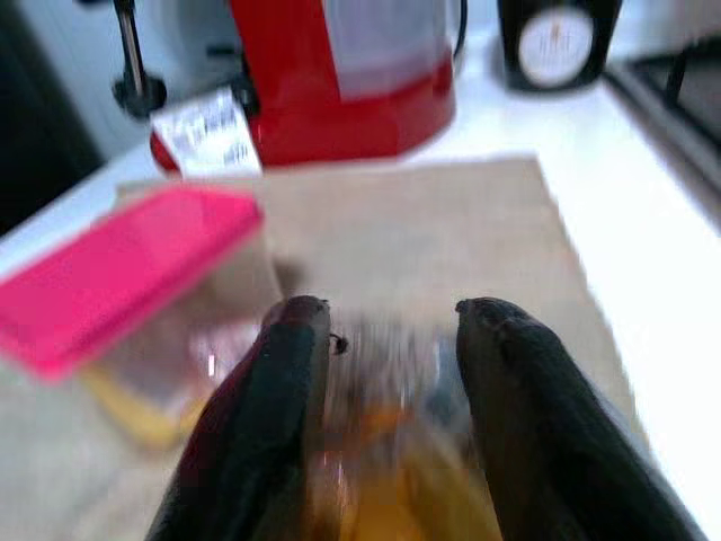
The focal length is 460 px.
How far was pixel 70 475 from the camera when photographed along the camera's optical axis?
16.4 centimetres

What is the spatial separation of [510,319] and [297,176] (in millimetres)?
293

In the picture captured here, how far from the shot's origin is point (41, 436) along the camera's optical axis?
18.2cm

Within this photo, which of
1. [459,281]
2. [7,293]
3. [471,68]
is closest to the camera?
[7,293]

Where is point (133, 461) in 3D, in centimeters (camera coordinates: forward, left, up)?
(16.1, 8.3, -7.1)

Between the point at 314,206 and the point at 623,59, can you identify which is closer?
the point at 314,206

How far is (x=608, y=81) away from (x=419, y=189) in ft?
0.74

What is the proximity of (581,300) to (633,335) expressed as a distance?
2.6cm

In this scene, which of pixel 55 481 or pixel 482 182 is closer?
pixel 55 481

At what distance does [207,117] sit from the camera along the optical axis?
34.0cm

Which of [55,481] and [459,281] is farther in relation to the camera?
[459,281]

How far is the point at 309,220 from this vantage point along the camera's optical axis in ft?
0.97

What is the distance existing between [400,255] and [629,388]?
0.12 meters

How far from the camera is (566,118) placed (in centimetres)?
36.9

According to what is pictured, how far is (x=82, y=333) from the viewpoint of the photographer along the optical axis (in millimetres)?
127

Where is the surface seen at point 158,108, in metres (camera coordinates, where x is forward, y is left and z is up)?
(0.401, 0.182, 0.138)

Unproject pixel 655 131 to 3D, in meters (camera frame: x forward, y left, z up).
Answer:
(0.321, -0.206, 0.094)

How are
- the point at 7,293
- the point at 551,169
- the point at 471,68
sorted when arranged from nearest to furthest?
the point at 7,293 < the point at 551,169 < the point at 471,68

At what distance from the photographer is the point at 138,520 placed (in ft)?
0.48

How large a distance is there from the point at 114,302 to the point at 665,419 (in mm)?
179

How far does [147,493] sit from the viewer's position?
15.1cm

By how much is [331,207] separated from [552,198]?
139 mm

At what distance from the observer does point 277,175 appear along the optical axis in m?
0.35
